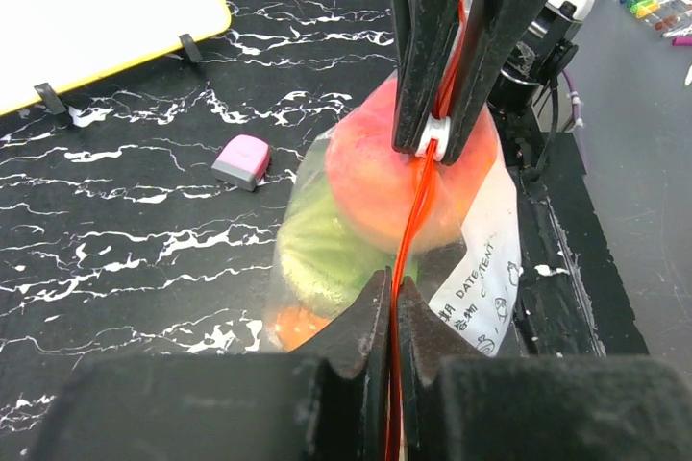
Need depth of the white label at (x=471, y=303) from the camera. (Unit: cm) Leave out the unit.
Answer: 16.2
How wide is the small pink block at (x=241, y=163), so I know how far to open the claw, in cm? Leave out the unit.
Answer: 4.6
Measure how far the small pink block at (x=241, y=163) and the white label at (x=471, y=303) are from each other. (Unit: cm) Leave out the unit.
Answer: 33.1
